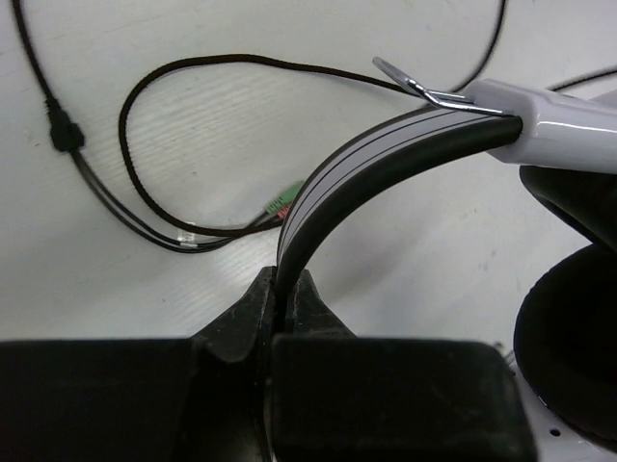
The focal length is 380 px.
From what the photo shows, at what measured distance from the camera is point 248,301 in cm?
10.6

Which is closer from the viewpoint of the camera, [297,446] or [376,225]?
[297,446]

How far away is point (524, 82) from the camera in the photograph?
34.8 centimetres

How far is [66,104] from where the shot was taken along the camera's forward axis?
20.6 cm

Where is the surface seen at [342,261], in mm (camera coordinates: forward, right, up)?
(288, 32, -20)

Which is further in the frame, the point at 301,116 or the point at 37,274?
the point at 301,116

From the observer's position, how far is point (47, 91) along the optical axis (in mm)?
201

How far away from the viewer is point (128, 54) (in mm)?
216

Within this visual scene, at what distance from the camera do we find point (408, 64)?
294 mm

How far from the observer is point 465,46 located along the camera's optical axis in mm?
316

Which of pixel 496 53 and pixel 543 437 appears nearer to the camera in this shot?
pixel 543 437

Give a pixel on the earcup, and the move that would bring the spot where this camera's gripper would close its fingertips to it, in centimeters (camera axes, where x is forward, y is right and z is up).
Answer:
[569,355], offset (0.9, 11.9, -3.5)

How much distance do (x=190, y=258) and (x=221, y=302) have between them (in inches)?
1.45

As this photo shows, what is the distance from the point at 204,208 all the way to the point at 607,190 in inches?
7.95

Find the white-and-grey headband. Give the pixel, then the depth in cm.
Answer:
(386, 143), 10.4 cm

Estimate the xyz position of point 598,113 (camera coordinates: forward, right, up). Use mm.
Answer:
(93, 74, 30)

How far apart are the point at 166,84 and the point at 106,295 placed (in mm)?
132

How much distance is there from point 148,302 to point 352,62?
0.714ft

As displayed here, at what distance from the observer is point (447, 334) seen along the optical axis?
13.43 inches

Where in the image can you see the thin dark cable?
[142,84]
